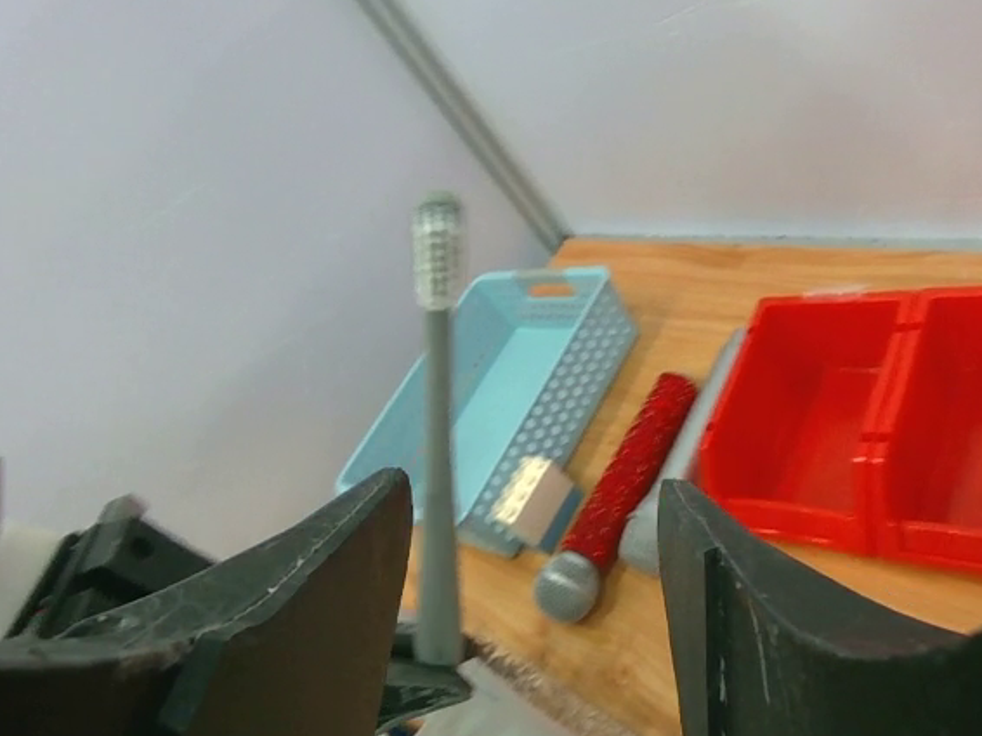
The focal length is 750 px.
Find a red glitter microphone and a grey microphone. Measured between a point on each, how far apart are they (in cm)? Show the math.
Red glitter microphone: at (566, 584), depth ≈ 56.5 cm
Grey microphone: at (637, 540), depth ≈ 55.8 cm
Offset in the image plane ≈ 6.3 cm
Depth offset = 56.5 - 55.8 = 0.7 cm
Total distance = sqrt(offset in the image plane^2 + depth offset^2) = sqrt(6.3^2 + 0.7^2) = 6.3 cm
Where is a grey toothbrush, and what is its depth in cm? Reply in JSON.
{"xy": [443, 243], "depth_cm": 14.4}
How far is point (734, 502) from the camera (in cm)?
52.7
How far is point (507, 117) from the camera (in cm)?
86.6
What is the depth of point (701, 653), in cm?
9.7
